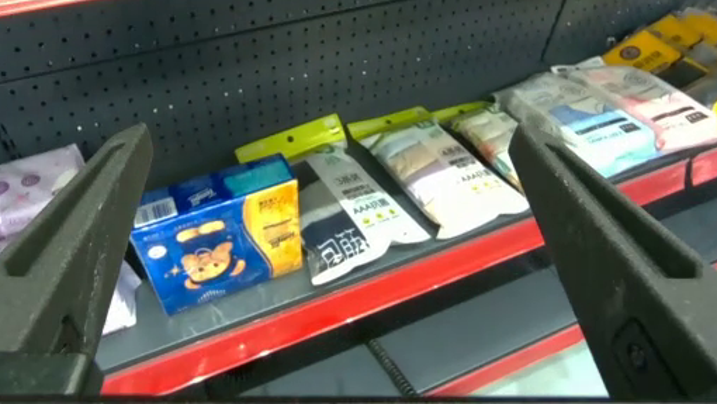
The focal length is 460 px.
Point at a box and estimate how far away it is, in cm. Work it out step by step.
Pixel: (217, 241)
Edge pixels: (141, 259), (297, 207)
Apparent size = sqrt((297 - 141)^2 + (259 - 207)^2) = 164 px
Real size ≈ 15.5 cm
Distance = focal length * real size / apparent size = 460 * 15.5 / 164 = 43.5 cm
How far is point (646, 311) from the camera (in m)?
0.08
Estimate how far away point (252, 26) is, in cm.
56.6
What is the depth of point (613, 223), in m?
0.09
